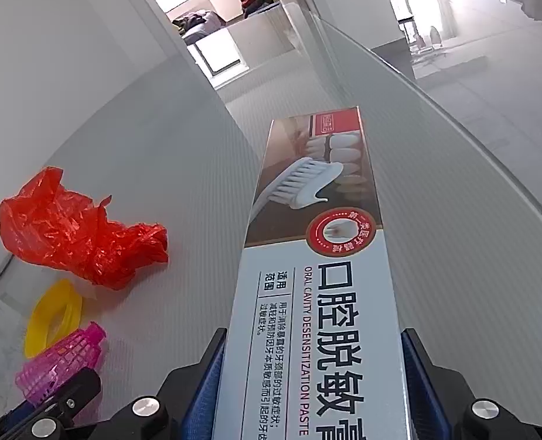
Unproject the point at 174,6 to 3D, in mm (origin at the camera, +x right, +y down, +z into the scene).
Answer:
(-1654, -3488, 4966)

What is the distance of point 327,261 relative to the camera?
0.12 metres

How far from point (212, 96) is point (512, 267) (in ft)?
1.35

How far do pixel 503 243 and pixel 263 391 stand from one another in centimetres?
12.4

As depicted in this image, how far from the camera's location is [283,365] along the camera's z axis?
0.09 m

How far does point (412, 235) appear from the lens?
166 millimetres

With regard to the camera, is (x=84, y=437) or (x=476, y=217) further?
(x=476, y=217)

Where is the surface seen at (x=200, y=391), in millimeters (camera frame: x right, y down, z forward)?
(-19, 43, 83)

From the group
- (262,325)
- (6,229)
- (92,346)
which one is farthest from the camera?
(6,229)

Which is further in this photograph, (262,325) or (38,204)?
(38,204)

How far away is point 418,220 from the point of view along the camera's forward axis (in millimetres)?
170

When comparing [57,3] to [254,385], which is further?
[57,3]

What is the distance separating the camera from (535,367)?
98mm

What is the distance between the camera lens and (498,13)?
189.3 centimetres

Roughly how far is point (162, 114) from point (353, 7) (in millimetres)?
1813

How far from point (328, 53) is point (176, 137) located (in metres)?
0.20

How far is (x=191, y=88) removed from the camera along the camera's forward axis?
538 mm

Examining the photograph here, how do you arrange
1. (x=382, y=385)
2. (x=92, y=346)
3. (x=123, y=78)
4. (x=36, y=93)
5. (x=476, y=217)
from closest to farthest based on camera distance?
(x=382, y=385), (x=476, y=217), (x=92, y=346), (x=36, y=93), (x=123, y=78)

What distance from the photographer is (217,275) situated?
21.4 cm

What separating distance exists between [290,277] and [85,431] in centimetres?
7.7

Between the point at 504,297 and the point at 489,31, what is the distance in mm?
2418

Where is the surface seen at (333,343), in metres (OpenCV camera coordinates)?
(0.017, 0.034, 0.094)

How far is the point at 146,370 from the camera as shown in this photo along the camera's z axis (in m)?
0.19
